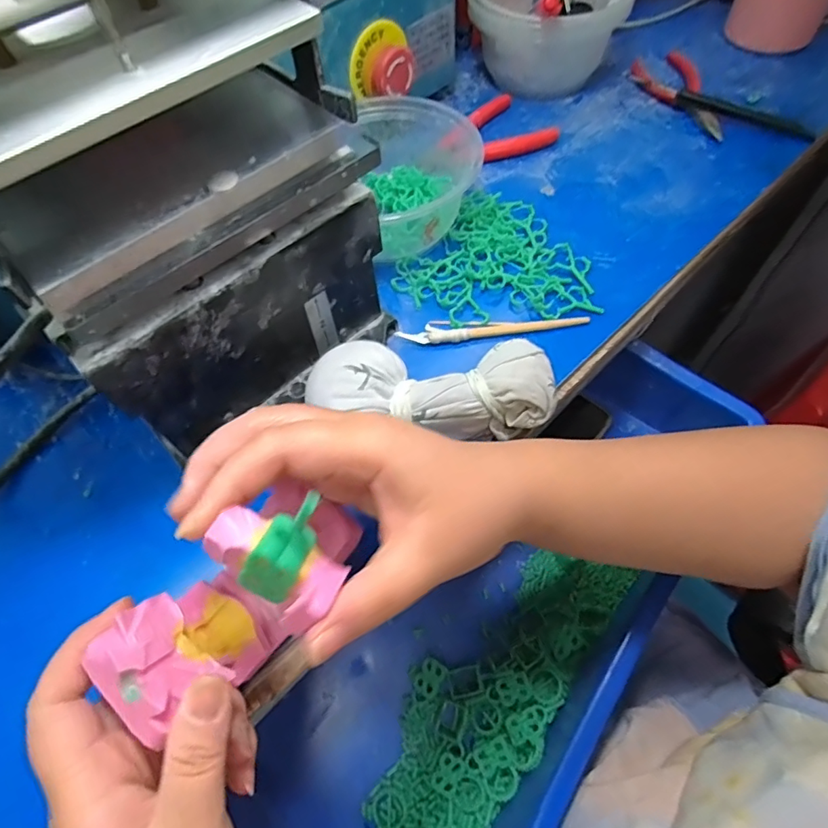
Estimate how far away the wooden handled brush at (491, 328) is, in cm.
33.4
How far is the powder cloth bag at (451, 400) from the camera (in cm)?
28.9
